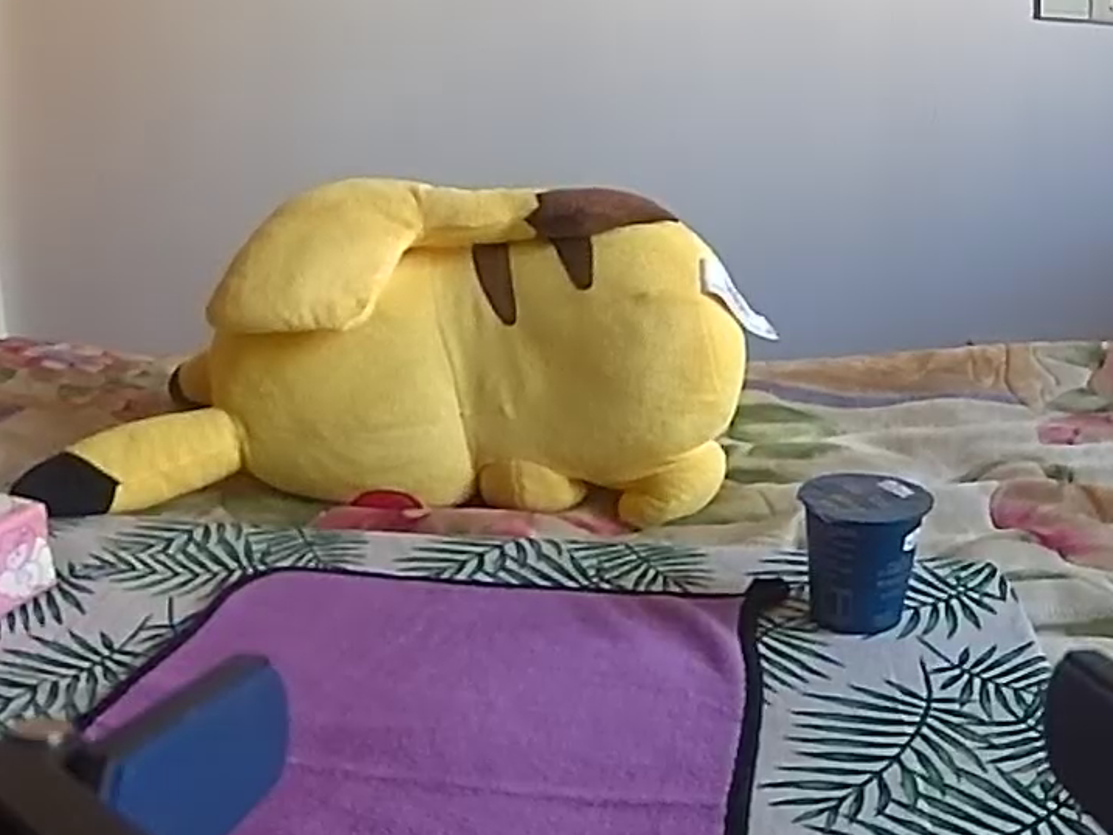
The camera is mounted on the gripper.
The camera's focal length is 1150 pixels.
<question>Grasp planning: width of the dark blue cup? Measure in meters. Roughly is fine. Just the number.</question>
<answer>0.05</answer>
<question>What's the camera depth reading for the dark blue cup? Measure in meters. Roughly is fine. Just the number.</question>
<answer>0.56</answer>
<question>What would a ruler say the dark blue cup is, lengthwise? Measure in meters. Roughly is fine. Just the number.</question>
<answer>0.08</answer>
